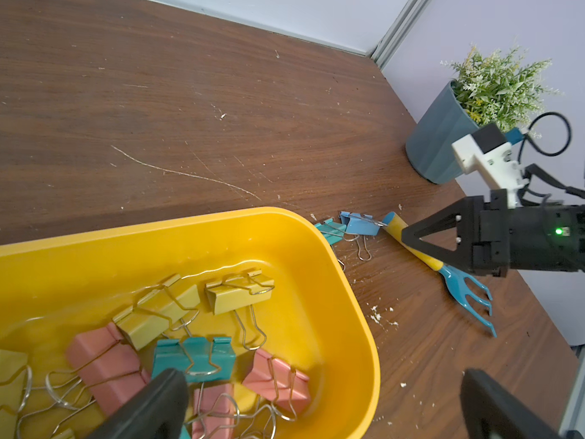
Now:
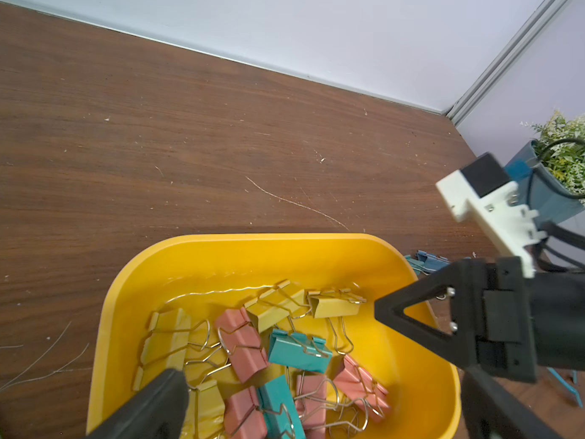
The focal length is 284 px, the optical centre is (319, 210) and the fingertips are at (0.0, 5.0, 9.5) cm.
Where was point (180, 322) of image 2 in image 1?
out of view
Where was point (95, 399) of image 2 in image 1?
out of view
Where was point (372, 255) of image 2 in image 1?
[282, 230]
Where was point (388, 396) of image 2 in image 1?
[309, 383]
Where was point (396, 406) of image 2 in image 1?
[317, 392]
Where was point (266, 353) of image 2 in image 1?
[147, 374]
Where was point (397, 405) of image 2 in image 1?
[318, 391]
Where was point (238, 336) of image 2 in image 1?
[98, 367]
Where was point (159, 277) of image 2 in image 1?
out of view
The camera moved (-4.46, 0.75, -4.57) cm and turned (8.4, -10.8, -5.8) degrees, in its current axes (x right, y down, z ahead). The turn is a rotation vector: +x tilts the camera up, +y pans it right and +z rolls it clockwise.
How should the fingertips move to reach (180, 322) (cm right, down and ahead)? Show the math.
Match in image 1: out of view, so can't triangulate
Depth ≈ 21.9 cm
Right of the camera ≈ -10.7 cm
Down from the camera ≈ 8.1 cm
From the fingertips = (right, down, depth) − fingertips = (-10.7, 8.1, 21.9) − (0.0, 5.0, 9.5) = (-10.7, 3.1, 12.4) cm
Between the fingers? no
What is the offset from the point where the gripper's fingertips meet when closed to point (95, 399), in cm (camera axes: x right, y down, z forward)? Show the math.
Match in image 1: out of view, so can't triangulate
Depth ≈ 14.0 cm
Right of the camera ≈ -11.1 cm
Down from the camera ≈ 8.7 cm
From the fingertips = (right, down, depth) − fingertips = (-11.1, 8.7, 14.0) − (0.0, 5.0, 9.5) = (-11.1, 3.7, 4.5) cm
Between the fingers? no
